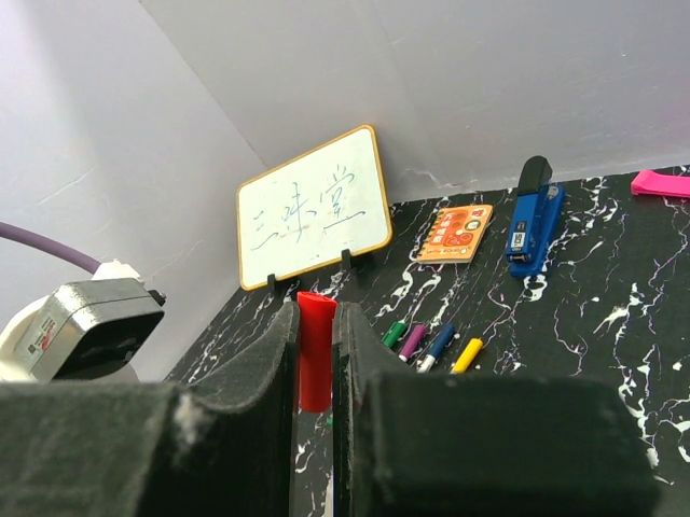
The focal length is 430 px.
Which object lies further away from the lens, the red pen cap located at (315, 361) or the point at (506, 173)? Reply in plain English.
Answer:
I think the point at (506, 173).
I want the one farther from the camera, the point at (23, 210) or the point at (171, 83). Reply in plain English.
Answer:
The point at (171, 83) is more distant.
The point at (226, 490) is how far from the camera? Reply in plain English.
Answer:
Its depth is about 47 mm.
Under 300 mm from the camera, the point at (303, 127)? (Y/N)
Answer:
N
